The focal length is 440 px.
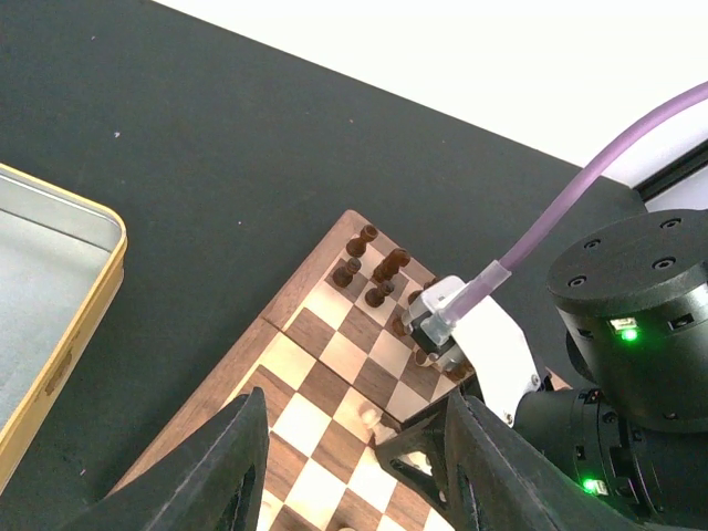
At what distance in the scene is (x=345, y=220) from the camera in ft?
1.273

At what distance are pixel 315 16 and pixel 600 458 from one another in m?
0.529

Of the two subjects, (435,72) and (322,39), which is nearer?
(322,39)

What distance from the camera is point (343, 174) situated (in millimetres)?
452

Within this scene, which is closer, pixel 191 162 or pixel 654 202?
pixel 191 162

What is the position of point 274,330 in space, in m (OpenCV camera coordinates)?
(-0.057, 0.043, 0.304)

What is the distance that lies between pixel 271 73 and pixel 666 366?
46.2cm

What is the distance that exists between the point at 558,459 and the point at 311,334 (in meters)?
0.179

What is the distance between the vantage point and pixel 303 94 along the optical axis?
19.16 inches

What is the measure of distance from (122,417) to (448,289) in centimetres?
20.8

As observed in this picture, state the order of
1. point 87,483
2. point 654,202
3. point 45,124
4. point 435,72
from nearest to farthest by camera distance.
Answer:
point 87,483, point 45,124, point 435,72, point 654,202

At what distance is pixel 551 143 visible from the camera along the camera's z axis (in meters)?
0.726

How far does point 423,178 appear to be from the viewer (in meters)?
0.510

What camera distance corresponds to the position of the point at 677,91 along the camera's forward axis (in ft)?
2.124

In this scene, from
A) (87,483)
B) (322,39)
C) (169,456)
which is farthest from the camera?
(322,39)

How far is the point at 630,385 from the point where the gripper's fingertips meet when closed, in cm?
11.0

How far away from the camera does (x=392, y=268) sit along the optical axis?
1.166 feet

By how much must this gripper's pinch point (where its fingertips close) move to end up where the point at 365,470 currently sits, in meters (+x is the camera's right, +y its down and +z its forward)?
(0.006, 0.101, 0.191)

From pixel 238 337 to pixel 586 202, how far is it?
604 millimetres

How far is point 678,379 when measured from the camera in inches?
5.45

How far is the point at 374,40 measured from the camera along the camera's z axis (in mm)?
545

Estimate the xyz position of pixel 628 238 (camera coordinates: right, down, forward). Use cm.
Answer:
(10.1, -1.1, 15.9)

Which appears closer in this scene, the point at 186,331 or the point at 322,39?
the point at 186,331

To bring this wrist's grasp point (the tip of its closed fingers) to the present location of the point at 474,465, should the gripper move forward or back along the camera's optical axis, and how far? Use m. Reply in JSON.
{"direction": "back", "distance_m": 0.021}

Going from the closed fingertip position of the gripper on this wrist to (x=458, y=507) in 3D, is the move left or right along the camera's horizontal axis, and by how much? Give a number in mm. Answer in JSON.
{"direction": "right", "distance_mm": 19}

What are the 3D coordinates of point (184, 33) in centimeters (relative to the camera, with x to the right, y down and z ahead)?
(-17.8, -24.4, 44.6)

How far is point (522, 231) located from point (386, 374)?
321 mm
